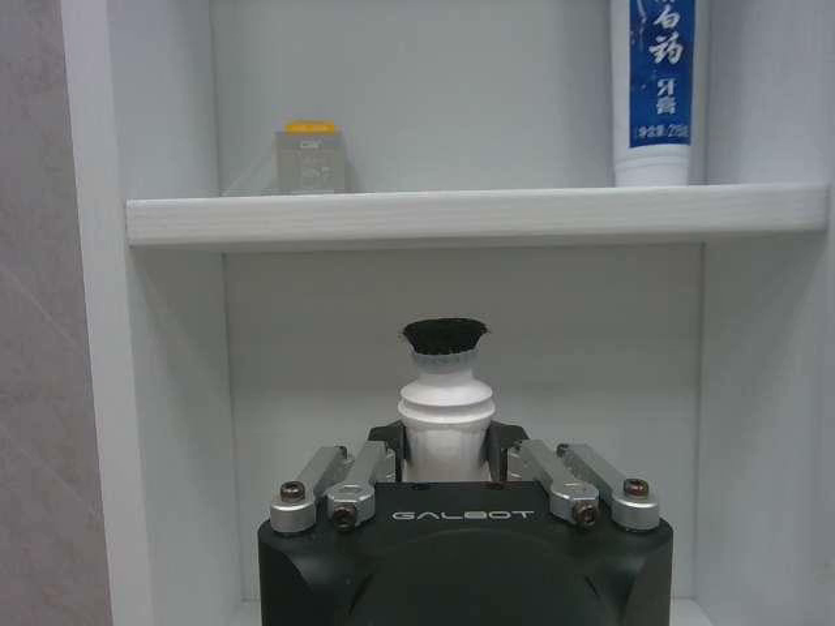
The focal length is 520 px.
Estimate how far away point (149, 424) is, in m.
0.20
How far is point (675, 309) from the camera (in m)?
0.28
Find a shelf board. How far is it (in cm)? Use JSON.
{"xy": [469, 217], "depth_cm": 19.2}
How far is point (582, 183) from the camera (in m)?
0.28
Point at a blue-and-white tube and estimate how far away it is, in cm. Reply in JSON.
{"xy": [652, 91], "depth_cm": 23.1}
